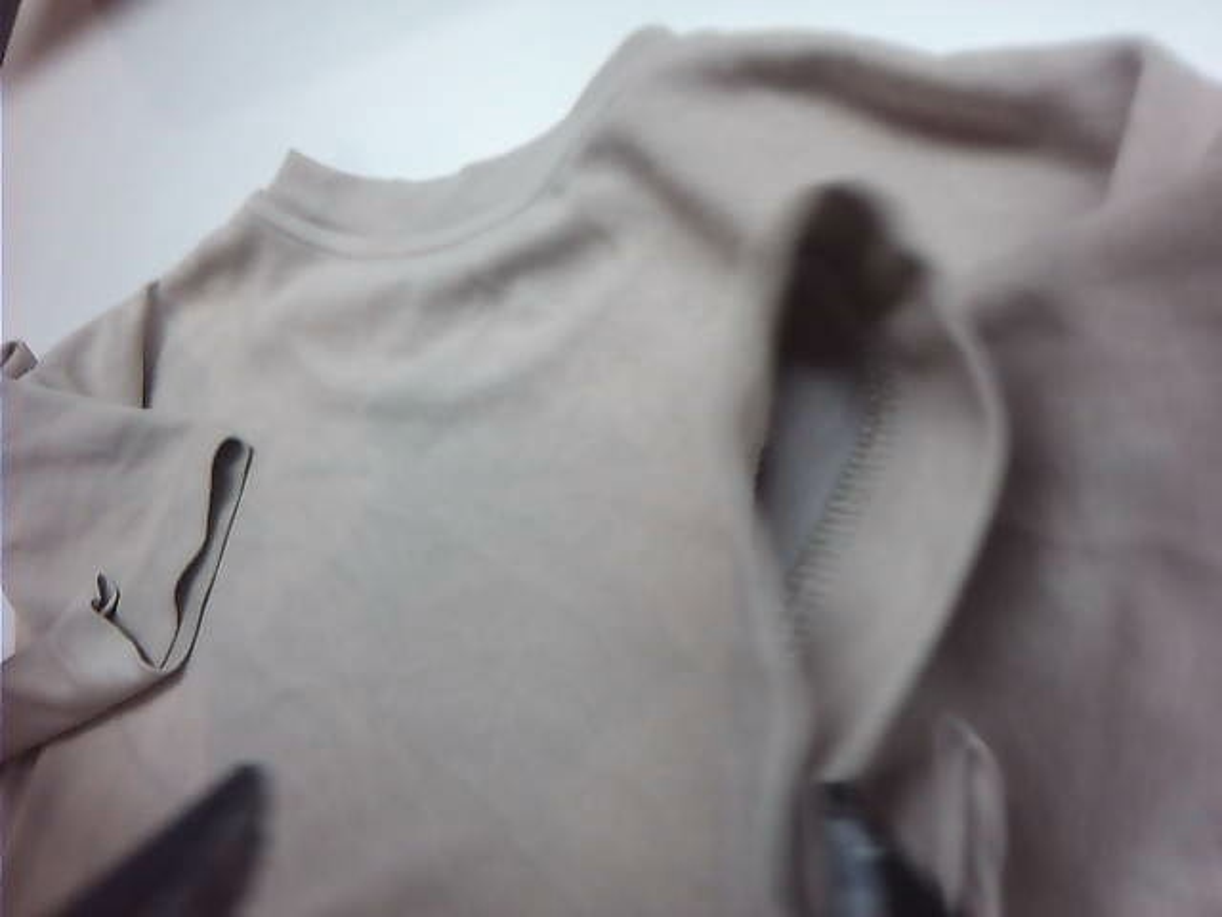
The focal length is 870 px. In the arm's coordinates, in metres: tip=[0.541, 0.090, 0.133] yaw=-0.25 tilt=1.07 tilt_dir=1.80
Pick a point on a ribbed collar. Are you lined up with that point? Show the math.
Ribbed collar: pixel (411, 209)
Going straight down, the gripper lands at: (877, 789)
Error right in the image ≈ -0.144 m
Error up in the image ≈ 0.178 m
Image right, in the arm's axes = (cos(yaw), sin(yaw)) = (cos(-0.25), sin(-0.25)) = (0.969, -0.247)
Image up, in the arm's axes = (-sin(yaw), cos(yaw)) = (0.247, 0.969)
Move = error right * image right + error up * image up = -0.144 * (0.969, -0.247) + 0.178 * (0.247, 0.969) = (-0.096, 0.208) m
New position = tip + move = (0.541, 0.090) + (-0.096, 0.208) = (0.445, 0.298) m
Length of the move = sqrt((-0.096)^2 + 0.208^2) = 0.229 m
Lined up (within 0.02 m)? 0.229 >= 0.02, so no
